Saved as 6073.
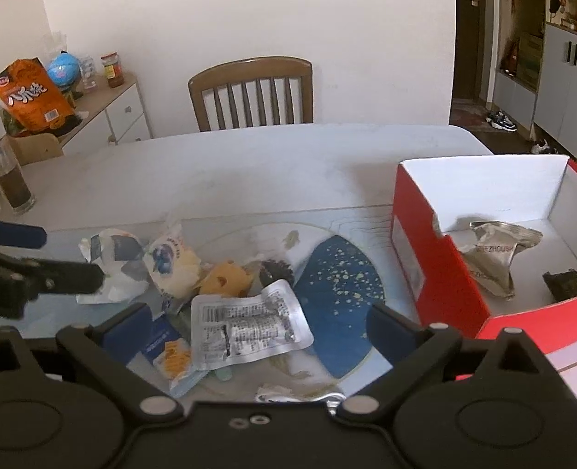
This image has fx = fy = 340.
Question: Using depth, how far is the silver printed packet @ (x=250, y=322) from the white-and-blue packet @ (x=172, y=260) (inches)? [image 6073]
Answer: 4.2

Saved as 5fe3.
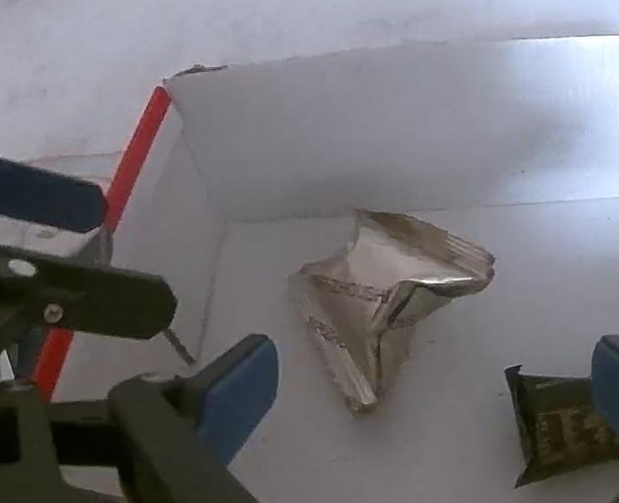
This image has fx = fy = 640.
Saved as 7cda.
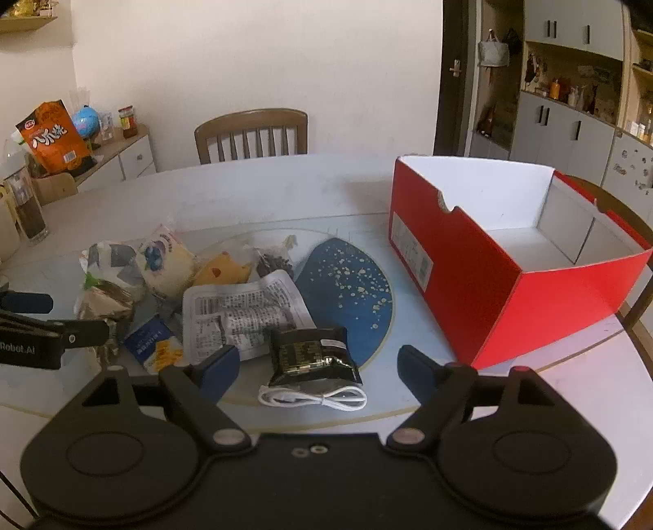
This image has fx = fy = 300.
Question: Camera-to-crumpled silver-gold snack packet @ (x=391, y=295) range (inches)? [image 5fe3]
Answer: 11.0

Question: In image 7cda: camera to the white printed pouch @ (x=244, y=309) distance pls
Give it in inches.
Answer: 9.4

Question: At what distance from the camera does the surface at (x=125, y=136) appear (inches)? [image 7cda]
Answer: 38.8

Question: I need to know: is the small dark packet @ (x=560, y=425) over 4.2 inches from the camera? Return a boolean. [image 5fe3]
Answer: true

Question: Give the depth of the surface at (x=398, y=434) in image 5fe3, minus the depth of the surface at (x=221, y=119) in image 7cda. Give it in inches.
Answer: -28.4

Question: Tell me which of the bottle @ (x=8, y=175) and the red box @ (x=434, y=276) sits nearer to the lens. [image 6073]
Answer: red box

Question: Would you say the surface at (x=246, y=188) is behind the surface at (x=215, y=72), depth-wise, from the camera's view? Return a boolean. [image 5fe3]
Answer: true

